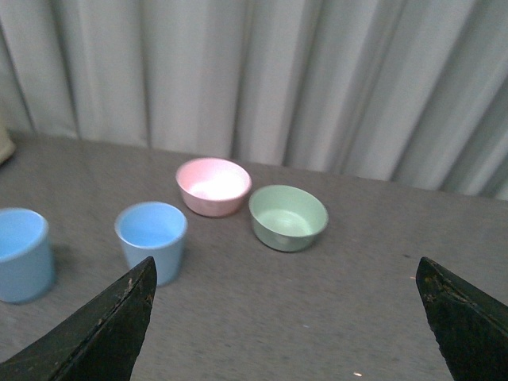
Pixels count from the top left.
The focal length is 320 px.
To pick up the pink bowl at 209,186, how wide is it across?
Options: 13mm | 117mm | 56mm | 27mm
117mm
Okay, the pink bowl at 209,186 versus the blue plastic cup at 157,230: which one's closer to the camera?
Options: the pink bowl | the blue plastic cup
the blue plastic cup
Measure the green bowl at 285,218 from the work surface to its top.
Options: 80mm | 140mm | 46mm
46mm
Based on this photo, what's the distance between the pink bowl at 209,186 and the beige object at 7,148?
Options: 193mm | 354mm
354mm
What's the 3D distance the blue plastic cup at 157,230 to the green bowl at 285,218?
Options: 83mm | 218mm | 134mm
218mm
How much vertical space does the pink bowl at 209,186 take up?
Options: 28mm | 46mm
46mm
